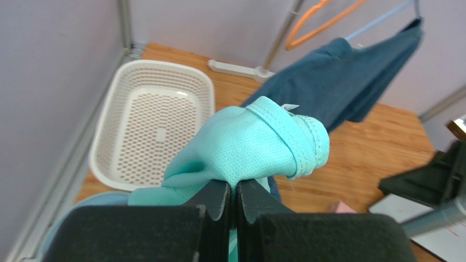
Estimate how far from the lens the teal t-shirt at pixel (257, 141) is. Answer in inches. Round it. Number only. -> 4
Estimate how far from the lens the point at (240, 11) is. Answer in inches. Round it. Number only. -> 27
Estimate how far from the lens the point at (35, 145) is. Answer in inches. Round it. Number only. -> 17
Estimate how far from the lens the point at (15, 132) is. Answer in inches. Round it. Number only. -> 15
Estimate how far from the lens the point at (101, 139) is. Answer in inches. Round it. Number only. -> 19
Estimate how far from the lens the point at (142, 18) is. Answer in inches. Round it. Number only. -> 29
